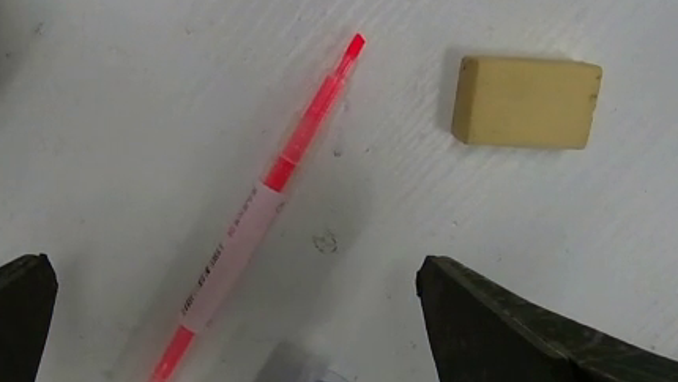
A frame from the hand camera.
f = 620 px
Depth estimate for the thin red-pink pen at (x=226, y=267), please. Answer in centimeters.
17.5 centimeters

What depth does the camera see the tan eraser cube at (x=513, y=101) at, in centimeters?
15.5 centimeters

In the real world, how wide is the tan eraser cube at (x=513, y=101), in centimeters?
2.2 centimeters

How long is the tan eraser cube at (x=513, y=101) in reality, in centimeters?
3.4 centimeters

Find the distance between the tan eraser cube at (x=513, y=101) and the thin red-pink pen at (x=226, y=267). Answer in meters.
0.088 meters

